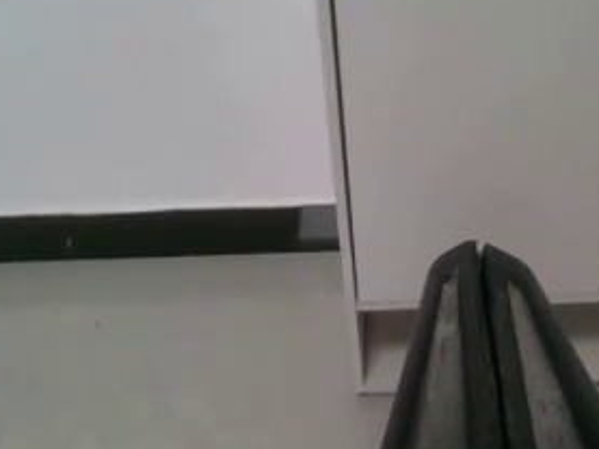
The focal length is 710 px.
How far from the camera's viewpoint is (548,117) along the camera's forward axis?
1.941 ft

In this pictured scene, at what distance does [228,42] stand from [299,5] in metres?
0.10

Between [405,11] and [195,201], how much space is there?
21.18 inches

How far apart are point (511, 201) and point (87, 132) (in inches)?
22.46

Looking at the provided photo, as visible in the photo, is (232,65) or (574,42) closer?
(574,42)

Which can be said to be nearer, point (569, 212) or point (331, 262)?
point (569, 212)

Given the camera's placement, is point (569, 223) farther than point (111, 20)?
No

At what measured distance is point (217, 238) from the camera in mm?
1040

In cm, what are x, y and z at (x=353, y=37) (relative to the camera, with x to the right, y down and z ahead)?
(4.2, -14.1, 55.9)

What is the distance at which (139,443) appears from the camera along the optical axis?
0.81m

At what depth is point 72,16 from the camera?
886 millimetres

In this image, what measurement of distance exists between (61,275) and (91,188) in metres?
0.13

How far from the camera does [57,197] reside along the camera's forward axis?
1029mm

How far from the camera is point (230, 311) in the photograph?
0.95 m

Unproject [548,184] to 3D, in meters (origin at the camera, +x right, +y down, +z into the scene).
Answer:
(0.227, -0.037, 0.631)

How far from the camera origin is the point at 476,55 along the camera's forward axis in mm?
563

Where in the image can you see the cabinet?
[502, 96]

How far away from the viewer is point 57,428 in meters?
0.84
